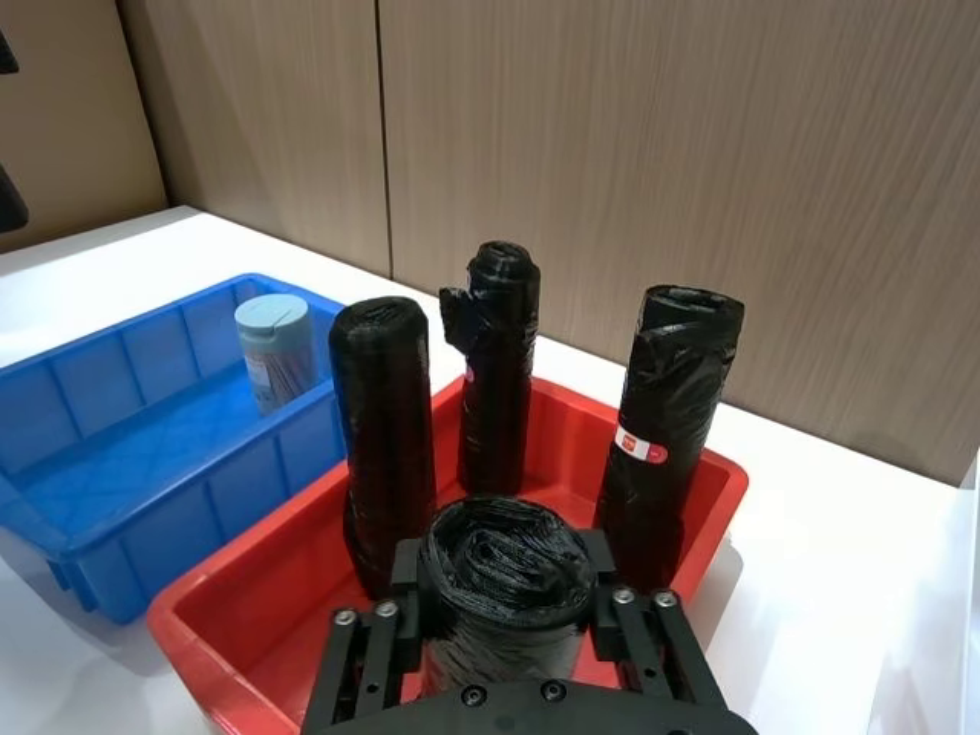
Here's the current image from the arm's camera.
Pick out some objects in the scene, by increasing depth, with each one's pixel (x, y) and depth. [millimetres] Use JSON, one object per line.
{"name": "red plastic bin", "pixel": [245, 628], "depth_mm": 277}
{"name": "blue plastic bin", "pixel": [133, 450], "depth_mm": 412}

